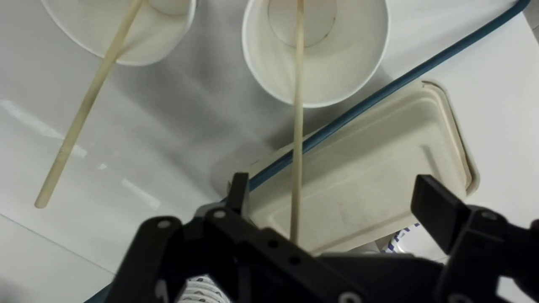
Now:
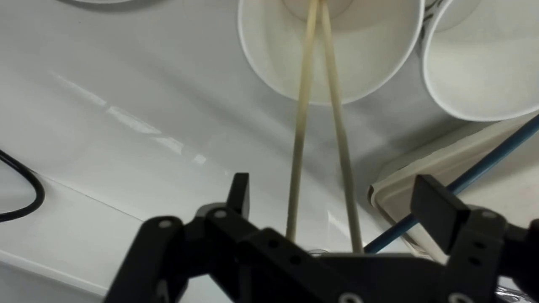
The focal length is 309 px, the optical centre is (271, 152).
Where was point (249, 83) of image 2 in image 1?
[116, 70]
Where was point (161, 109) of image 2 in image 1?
[25, 87]
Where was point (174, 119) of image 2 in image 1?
[40, 100]
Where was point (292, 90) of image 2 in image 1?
[99, 48]
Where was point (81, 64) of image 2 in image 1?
out of view
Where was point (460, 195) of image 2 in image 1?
[297, 188]
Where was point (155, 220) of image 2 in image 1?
on the gripper
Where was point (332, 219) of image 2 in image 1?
hidden
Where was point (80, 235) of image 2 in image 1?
out of view
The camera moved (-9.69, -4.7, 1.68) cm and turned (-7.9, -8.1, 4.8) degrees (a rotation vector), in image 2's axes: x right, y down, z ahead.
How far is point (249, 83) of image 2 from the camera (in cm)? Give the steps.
In image 1: (116, 70)
Lens distortion: small
Without the rotation = (116, 70) rotated by (7.9, 8.1, -4.8) degrees = (154, 40)
Parallax in x = 154 - 249 = -95 px
Pixels from centre = 154 - 271 = -117 px
Depth = (focal length · move right - pixels from centre · move ahead) / parallax = (309 · (-9.69) - (-117) · 1.68) / (-95) = (-2994.21 - (-196.56)) / (-95) = -2797.65 / (-95) = 29.4 cm
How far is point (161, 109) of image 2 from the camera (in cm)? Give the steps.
In image 1: (25, 87)
Lens distortion: small
Without the rotation = (25, 87) rotated by (7.9, 8.1, -4.8) degrees = (77, 68)
Parallax in x = 77 - 161 = -84 px
Pixels from centre = 77 - 271 = -194 px
Depth = (focal length · move right - pixels from centre · move ahead) / parallax = (309 · (-9.69) - (-194) · 1.68) / (-84) = (-2994.21 - (-325.92)) / (-84) = -2668.29 / (-84) = 31.8 cm
